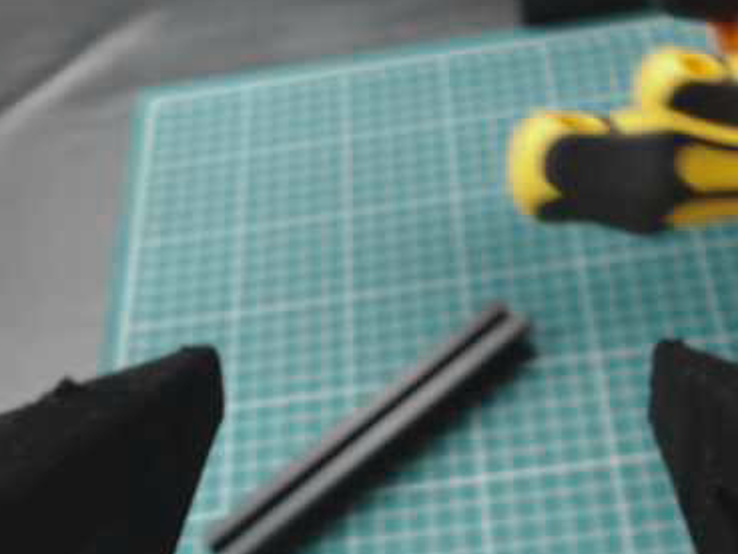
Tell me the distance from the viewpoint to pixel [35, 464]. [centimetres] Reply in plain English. From where the picture was taken, pixel [35, 464] is about 10.3 centimetres away.
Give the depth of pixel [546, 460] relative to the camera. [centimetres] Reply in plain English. The camera sees pixel [546, 460] at a depth of 48.1 centimetres.
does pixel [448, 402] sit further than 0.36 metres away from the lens Yes
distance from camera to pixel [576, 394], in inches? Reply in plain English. In camera coordinates, pixel [576, 394] has a depth of 19.6 inches.
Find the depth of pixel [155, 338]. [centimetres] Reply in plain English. Looking through the camera, pixel [155, 338] is about 55.5 centimetres away.
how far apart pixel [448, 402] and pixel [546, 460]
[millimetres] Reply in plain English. From pixel [448, 402] to pixel [546, 460] it is 45 millimetres.
